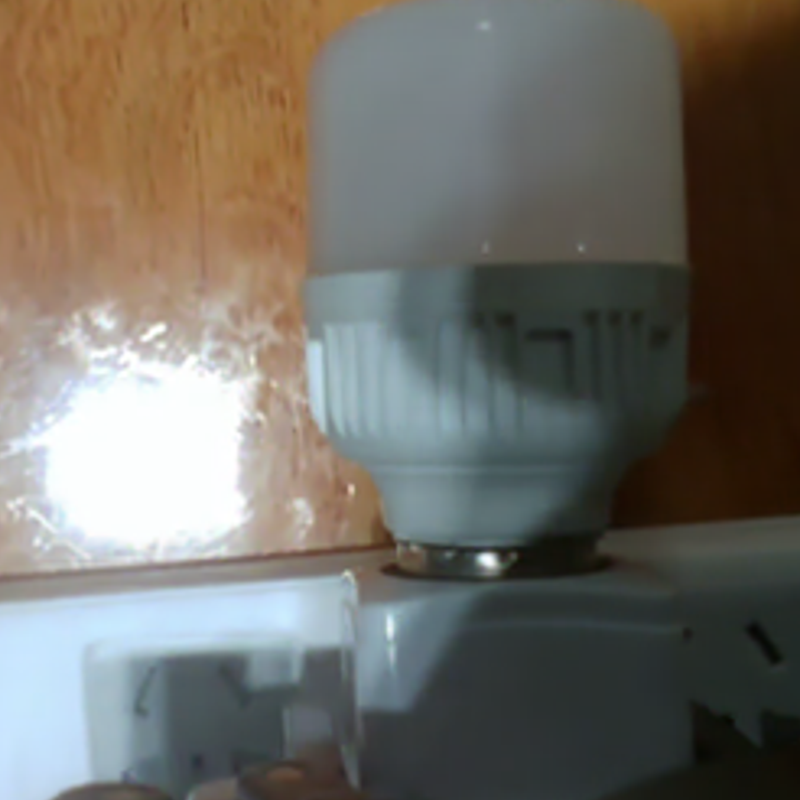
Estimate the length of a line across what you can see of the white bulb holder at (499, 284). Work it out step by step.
Actual span ≈ 4.6 cm
Edges: (313, 268), (687, 268)
Span in the image = 687 - 313 = 374 px
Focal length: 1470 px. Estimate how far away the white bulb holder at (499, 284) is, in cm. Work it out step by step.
Depth = focal length * actual span / span in the image = 1470 * 4.6 / 374 = 18.1 cm
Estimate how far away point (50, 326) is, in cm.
26.8
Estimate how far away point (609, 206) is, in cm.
17.3
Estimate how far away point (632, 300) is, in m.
0.172
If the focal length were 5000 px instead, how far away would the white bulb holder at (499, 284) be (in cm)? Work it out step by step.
Depth = focal length * actual span / span in the image = 5000 * 4.6 / 374 = 61.5 cm
